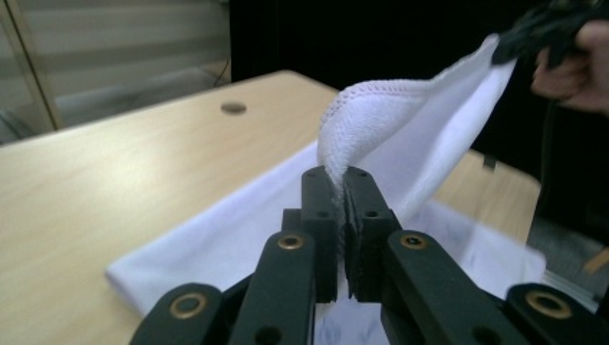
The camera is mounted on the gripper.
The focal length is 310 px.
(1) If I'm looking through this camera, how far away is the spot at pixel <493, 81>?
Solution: 29.4 centimetres
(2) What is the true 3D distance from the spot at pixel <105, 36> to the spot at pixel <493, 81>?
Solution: 157.1 centimetres
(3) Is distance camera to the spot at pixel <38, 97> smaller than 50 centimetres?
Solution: No
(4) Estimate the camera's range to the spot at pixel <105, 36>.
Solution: 134.9 centimetres
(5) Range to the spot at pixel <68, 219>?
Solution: 34.0 centimetres
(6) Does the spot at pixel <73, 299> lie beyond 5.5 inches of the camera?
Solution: Yes
